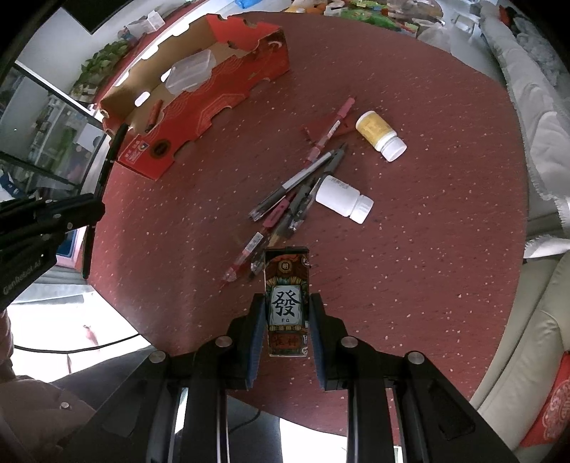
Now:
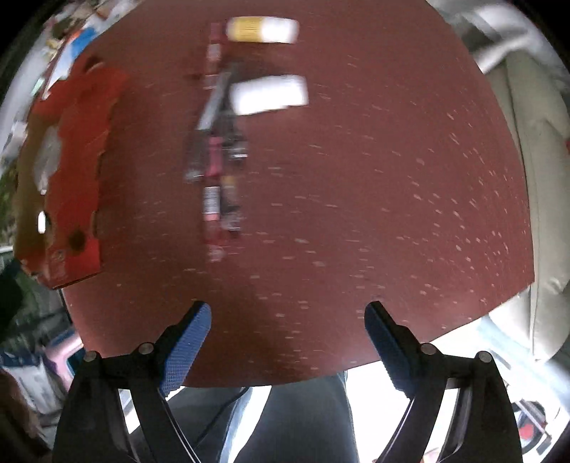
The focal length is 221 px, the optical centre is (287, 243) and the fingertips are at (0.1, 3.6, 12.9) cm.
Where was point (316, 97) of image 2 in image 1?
[372, 223]
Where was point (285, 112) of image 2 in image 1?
[343, 219]
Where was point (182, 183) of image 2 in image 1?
[245, 214]
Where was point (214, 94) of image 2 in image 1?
[310, 167]
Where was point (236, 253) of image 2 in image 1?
[244, 286]
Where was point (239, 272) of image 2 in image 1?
[236, 299]
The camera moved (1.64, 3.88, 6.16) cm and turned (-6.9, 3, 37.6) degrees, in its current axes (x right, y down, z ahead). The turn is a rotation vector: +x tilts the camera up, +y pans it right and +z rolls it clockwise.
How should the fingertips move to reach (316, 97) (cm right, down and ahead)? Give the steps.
In image 1: (372, 223)
Lens distortion: too large to triangulate
Depth ≈ 17.8 cm
Right of the camera ≈ 2.9 cm
Down from the camera ≈ -14.0 cm
From the fingertips = (right, down, depth) - fingertips = (2.9, -14.0, 17.8) - (0.1, 3.6, 12.9) = (2.8, -17.6, 4.9) cm
Would closing now pinch that exact spot? no
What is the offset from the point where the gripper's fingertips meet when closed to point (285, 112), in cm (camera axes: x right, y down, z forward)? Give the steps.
In image 1: (343, 219)
Lens distortion: too large to triangulate
Depth ≈ 18.2 cm
Right of the camera ≈ -0.2 cm
Down from the camera ≈ -12.3 cm
From the fingertips = (right, down, depth) - fingertips = (-0.2, -12.3, 18.2) - (0.1, 3.6, 12.9) = (-0.3, -15.9, 5.3) cm
Would closing now pinch that exact spot? no
